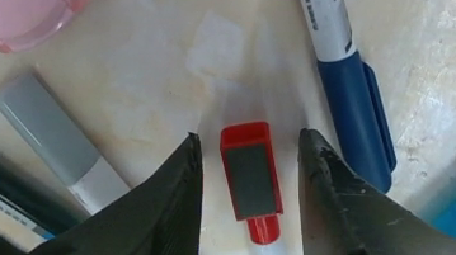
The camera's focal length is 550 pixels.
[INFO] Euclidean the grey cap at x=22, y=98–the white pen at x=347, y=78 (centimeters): 8.2
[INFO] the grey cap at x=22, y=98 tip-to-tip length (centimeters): 3.0
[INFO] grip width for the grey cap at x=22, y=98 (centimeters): 1.2
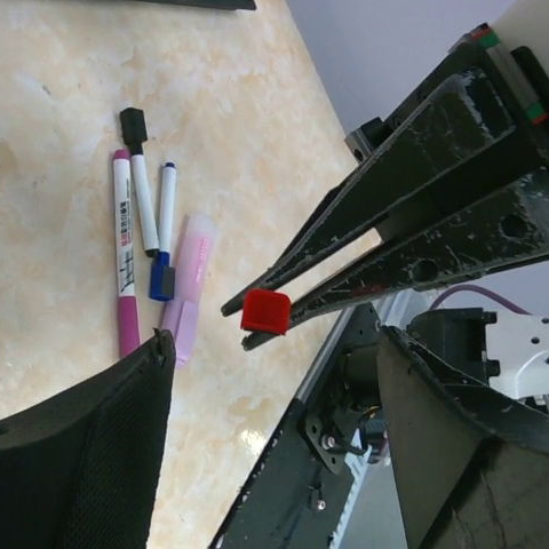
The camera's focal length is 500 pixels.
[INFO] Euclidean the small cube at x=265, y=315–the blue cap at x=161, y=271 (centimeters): 21.0
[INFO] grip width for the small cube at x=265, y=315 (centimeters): 1.3
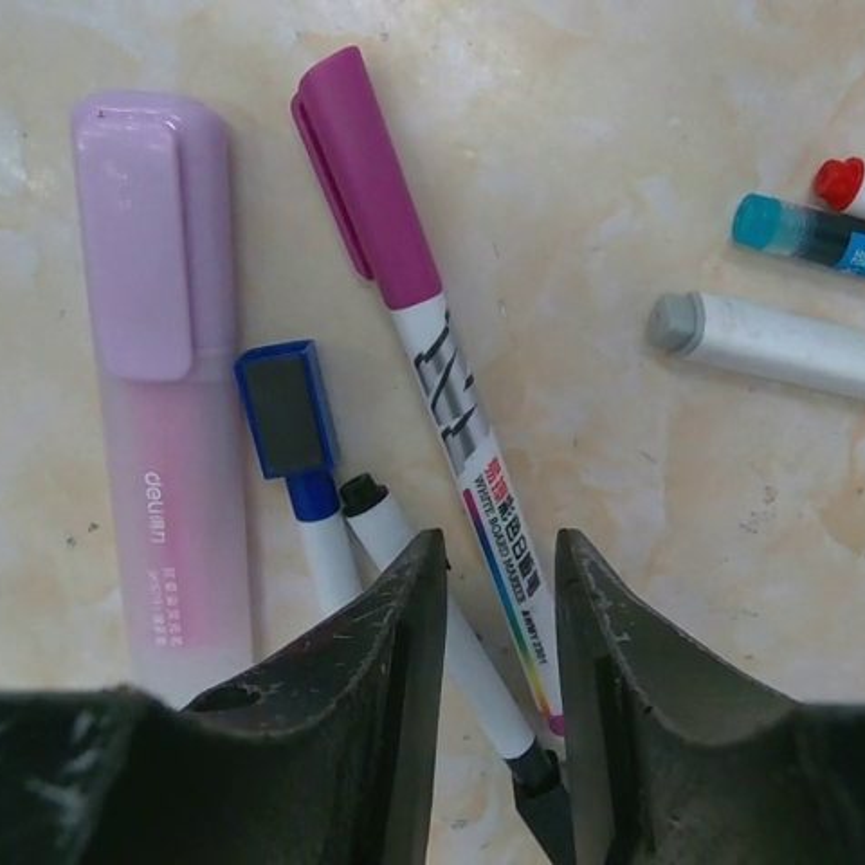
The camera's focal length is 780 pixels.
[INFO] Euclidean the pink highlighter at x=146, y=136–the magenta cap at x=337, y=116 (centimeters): 2.9
